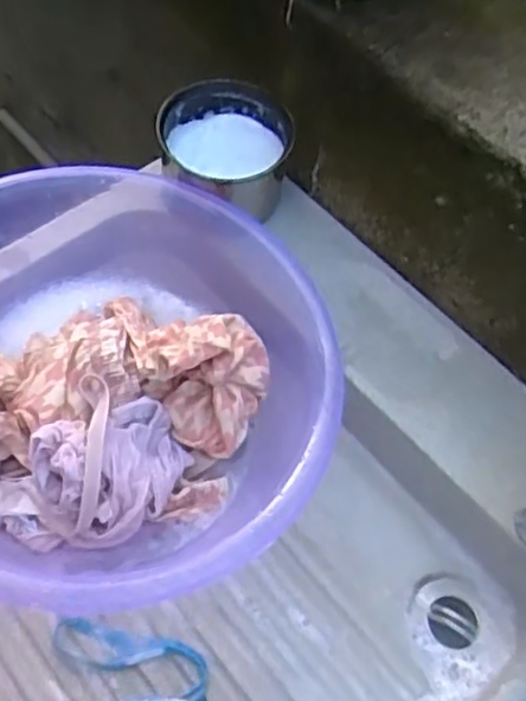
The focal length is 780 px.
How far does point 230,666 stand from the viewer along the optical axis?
520mm

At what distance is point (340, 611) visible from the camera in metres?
0.555

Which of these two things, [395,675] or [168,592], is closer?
[168,592]

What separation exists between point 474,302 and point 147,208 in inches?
10.36

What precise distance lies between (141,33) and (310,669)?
23.13 inches

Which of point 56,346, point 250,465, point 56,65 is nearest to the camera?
point 56,346

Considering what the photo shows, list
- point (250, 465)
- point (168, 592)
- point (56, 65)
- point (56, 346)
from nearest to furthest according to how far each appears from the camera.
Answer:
point (168, 592), point (56, 346), point (250, 465), point (56, 65)

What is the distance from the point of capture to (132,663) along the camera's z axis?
1.647 feet

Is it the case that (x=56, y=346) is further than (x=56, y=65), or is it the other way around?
(x=56, y=65)

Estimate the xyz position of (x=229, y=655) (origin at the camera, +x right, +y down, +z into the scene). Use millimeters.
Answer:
(-24, 202, 523)

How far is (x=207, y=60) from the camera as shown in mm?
685

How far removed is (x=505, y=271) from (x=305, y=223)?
6.83 inches

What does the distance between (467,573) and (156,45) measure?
0.540 meters

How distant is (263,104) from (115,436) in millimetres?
302

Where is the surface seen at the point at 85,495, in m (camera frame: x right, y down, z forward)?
(-0.113, 0.092, 0.487)

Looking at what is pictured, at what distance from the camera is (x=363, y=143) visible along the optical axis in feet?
1.931

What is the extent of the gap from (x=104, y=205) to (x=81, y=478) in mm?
239

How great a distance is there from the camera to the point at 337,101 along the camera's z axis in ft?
1.918

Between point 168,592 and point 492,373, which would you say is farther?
point 492,373

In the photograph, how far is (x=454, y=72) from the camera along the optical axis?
0.530m

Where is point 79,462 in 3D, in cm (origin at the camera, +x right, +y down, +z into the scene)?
(-11.6, 7.0, 48.3)

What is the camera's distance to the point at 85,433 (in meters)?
0.491

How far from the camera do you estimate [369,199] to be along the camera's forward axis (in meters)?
0.610
